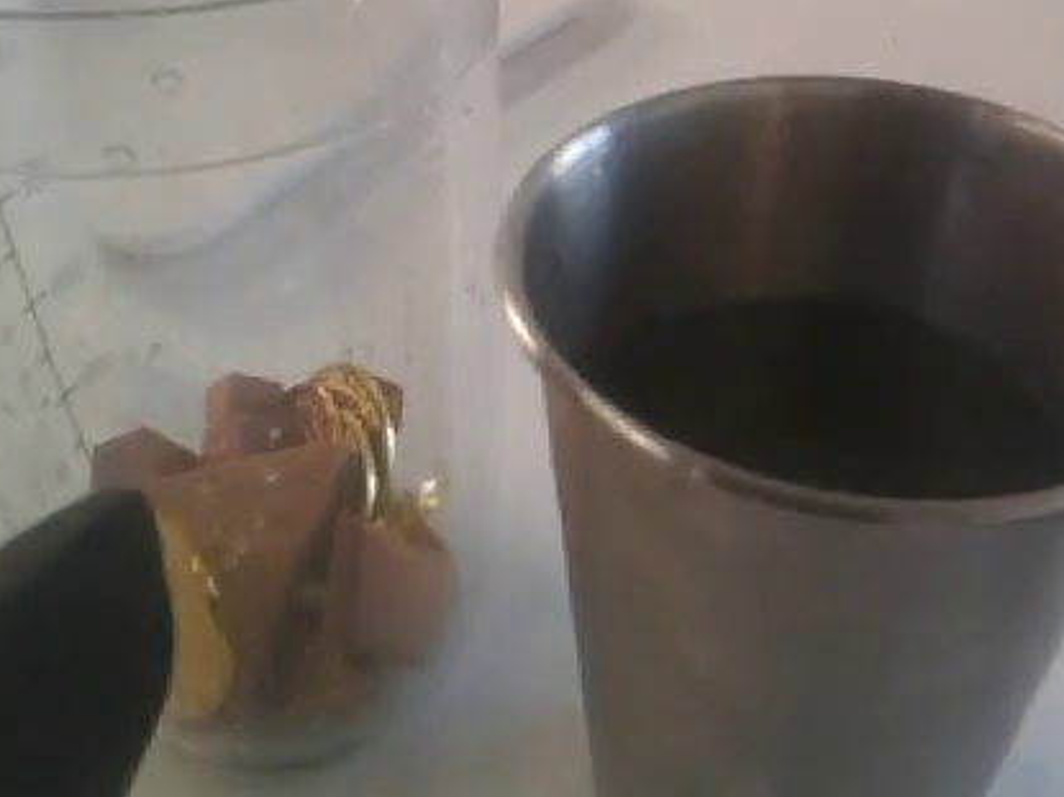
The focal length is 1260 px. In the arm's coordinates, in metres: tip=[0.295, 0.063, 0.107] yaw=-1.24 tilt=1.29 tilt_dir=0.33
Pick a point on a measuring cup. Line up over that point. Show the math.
Measuring cup: pixel (180, 155)
Where the gripper would land: below the picture
Offset right in the picture ≈ -0.063 m
Offset up in the picture ≈ 0.061 m
Picture right, in the arm's axes = (cos(yaw), sin(yaw)) = (cos(-1.24), sin(-1.24)) = (0.325, -0.946)
Picture up, in the arm's axes = (-sin(yaw), cos(yaw)) = (0.946, 0.325)
Move = offset right × picture right + offset up × picture up = -0.063 × (0.325, -0.946) + 0.061 × (0.946, 0.325) = (0.037, 0.079) m
Goal = tip + move = (0.295, 0.063) + (0.037, 0.079) = (0.332, 0.142) m
Distance to move = √(0.037² + 0.079²) = 0.087 m
Lined up already (within 0.02 m)? 0.087 ≥ 0.02, so no
